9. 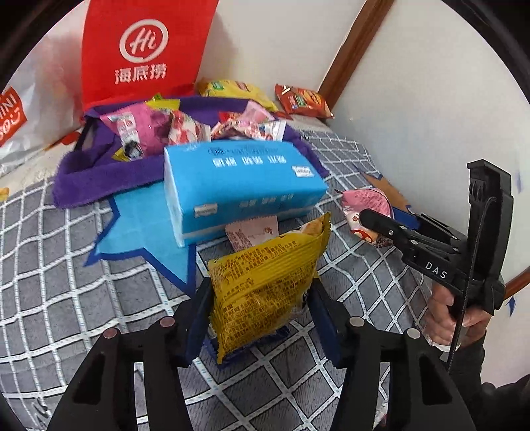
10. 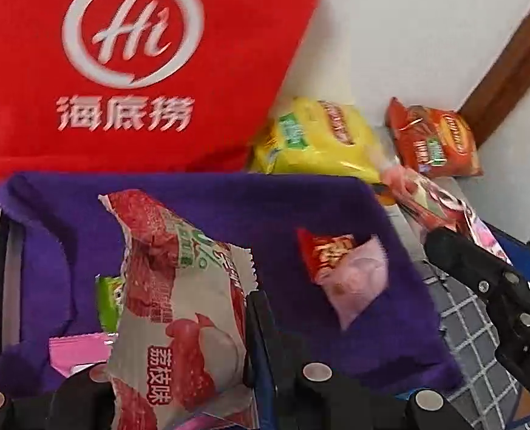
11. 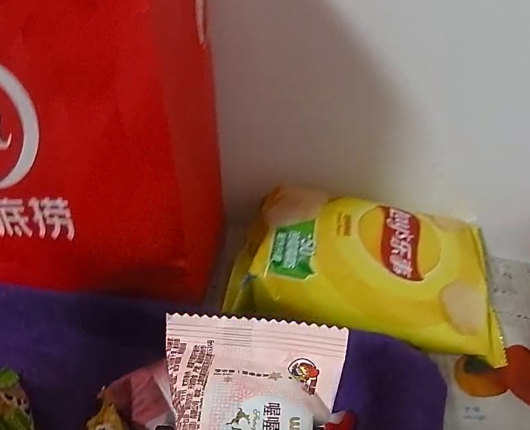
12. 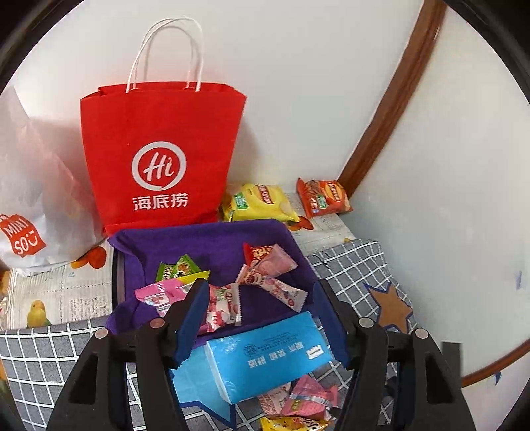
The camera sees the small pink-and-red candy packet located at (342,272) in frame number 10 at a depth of twelve inches.
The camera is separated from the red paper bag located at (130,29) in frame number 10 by eight inches.
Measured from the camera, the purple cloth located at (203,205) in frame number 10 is twelve inches away.
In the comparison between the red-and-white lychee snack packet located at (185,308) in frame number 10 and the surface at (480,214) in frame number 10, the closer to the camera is the red-and-white lychee snack packet located at (185,308) in frame number 10.
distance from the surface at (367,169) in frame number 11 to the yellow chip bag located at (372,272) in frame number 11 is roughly four inches
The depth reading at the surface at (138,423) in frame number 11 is seven inches.
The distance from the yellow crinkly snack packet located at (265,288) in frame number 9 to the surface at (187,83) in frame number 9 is fifteen inches.
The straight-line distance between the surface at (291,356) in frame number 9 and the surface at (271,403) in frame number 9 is two inches.
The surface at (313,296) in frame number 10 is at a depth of twelve inches.
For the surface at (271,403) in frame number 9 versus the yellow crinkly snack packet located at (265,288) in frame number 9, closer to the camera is the yellow crinkly snack packet located at (265,288) in frame number 9.
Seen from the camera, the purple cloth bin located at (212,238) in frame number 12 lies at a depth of fifteen inches.
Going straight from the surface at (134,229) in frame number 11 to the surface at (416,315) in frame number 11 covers seven inches.
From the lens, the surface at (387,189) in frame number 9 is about fifteen inches away.
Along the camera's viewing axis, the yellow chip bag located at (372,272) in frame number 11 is ten inches out.
